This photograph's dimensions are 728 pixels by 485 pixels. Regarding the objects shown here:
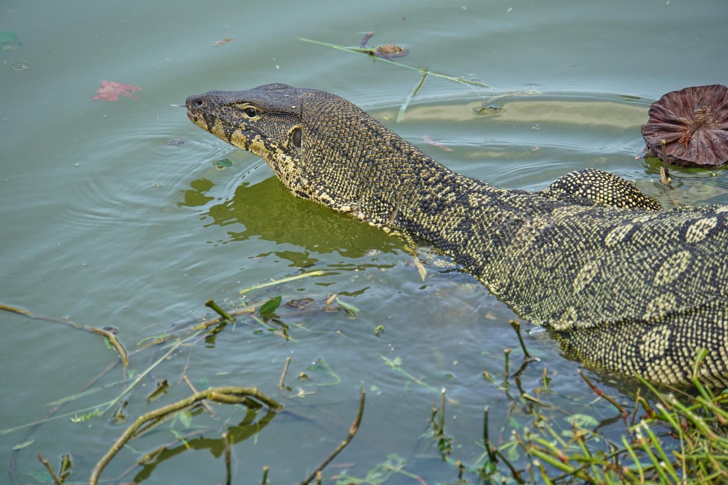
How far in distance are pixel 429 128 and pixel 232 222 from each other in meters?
2.71

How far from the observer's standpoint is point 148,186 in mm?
6715

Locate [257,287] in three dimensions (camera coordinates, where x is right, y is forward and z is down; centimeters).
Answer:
(-83, 509, 35)

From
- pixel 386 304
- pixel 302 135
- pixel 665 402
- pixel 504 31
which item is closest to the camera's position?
pixel 665 402

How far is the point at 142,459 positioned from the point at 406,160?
3.10 m

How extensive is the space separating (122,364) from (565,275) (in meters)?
3.06

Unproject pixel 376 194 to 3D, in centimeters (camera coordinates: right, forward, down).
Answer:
(11, 559, -41)

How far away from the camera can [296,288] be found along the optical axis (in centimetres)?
514

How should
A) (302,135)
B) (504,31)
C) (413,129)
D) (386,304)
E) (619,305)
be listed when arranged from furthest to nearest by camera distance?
(504,31) → (413,129) → (302,135) → (386,304) → (619,305)

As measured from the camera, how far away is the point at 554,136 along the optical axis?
24.6 feet

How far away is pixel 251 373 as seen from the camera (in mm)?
4309

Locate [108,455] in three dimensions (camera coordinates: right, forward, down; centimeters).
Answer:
(-128, 326, 107)

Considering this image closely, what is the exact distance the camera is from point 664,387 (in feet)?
13.3

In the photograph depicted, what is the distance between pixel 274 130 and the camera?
19.7 ft

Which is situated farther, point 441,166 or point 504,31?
point 504,31

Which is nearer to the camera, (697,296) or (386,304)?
(697,296)

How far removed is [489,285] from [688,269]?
1.39m

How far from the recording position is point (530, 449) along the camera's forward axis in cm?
311

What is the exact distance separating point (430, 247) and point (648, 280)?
1.76 meters

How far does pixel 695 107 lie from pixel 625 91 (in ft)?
5.17

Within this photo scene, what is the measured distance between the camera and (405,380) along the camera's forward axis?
4.21 meters

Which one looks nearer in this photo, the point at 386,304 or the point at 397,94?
the point at 386,304

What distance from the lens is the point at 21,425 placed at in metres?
3.99
